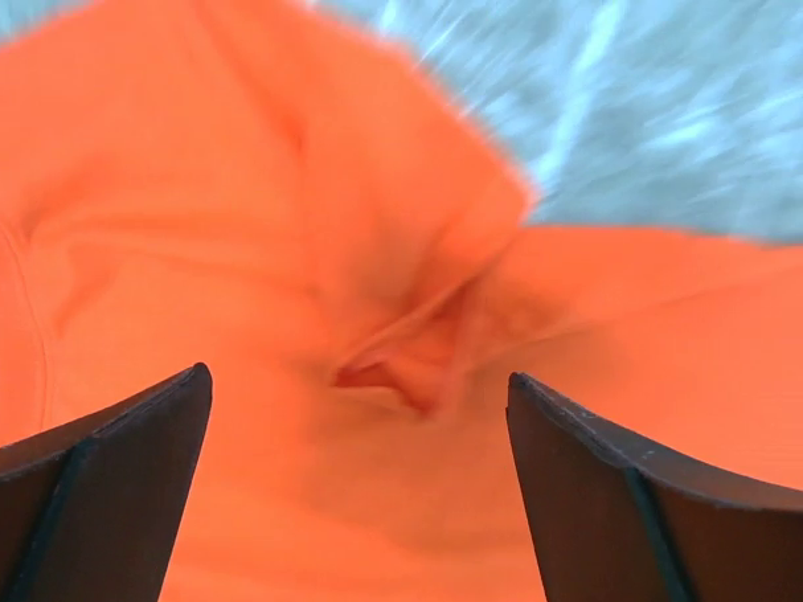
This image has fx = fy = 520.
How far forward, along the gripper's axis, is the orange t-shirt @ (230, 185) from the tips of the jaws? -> Moving straight along its axis, the tool tip reaches the level of the orange t-shirt @ (230, 185) after 10.3 cm.
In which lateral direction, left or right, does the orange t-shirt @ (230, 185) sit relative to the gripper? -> From the hand's current position, the orange t-shirt @ (230, 185) is to the left.
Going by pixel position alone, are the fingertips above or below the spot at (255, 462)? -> In the photo, the fingertips are above the spot at (255, 462).
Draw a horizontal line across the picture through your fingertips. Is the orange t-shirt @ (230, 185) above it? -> Yes.
